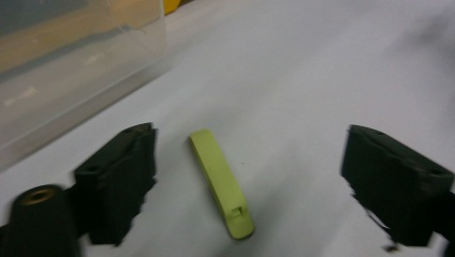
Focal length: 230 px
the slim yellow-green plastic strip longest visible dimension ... 6.5 centimeters
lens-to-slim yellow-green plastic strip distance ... 12.4 centimeters
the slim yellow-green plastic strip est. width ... 1.4 centimeters
